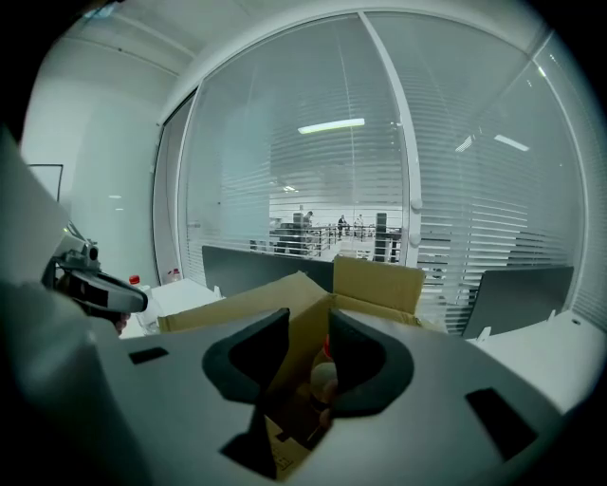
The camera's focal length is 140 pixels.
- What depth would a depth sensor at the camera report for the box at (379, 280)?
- 0.239 meters
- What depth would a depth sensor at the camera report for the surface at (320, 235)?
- 0.486 meters
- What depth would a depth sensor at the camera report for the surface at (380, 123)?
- 0.354 meters
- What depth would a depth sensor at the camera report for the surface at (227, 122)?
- 0.592 meters
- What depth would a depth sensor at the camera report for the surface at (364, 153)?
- 0.392 meters
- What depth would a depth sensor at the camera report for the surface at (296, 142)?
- 0.476 meters
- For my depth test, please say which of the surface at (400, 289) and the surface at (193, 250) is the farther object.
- the surface at (193, 250)
